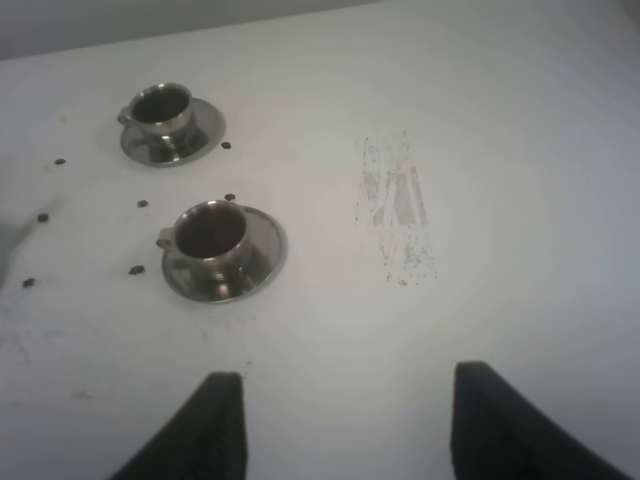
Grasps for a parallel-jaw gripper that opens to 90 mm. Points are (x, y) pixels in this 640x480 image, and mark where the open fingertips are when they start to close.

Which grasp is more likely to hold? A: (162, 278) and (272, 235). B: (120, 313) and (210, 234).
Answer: A

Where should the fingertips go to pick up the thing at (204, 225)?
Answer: [[165, 278], [270, 234]]

